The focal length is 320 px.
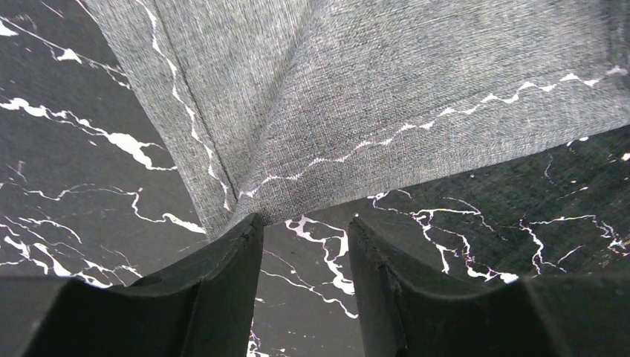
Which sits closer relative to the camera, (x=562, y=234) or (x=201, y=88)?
(x=201, y=88)

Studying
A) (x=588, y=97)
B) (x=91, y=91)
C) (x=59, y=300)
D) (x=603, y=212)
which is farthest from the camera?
(x=603, y=212)

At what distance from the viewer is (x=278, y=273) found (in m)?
0.22

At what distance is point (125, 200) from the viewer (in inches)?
7.85

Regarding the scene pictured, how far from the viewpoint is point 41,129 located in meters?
0.18

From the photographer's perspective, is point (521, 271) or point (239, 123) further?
point (521, 271)

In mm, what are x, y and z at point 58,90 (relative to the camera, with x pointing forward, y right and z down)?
(170, -135, -49)

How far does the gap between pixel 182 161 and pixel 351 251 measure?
4.16 inches

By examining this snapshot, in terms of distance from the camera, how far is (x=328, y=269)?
217mm

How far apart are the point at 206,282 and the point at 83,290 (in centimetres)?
3.8

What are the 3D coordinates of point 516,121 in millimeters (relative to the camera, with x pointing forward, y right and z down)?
(154, 100, -29)

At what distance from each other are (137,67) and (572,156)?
235mm

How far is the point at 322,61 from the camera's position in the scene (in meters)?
0.14

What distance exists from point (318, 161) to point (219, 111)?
61 mm

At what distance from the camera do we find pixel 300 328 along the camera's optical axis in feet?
0.80

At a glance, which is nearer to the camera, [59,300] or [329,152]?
[59,300]

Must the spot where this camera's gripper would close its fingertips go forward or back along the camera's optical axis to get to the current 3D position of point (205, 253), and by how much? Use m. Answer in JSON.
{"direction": "back", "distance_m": 0.054}

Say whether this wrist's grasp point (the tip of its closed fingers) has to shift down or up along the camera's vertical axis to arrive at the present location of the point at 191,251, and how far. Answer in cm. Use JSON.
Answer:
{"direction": "down", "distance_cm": 2.9}

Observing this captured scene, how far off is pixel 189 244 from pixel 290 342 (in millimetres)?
114

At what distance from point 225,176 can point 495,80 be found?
146 mm

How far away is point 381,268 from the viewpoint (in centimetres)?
8.5

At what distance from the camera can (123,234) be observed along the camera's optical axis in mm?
211

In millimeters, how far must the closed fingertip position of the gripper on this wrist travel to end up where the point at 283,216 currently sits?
22

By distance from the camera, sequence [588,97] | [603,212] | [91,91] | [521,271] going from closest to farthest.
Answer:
[588,97]
[91,91]
[603,212]
[521,271]

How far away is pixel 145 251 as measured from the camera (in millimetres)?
217

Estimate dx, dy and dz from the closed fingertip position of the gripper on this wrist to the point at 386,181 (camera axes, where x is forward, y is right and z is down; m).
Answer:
(0.017, 0.042, -0.018)

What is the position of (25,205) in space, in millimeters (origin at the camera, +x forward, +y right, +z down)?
(204, -183, 15)
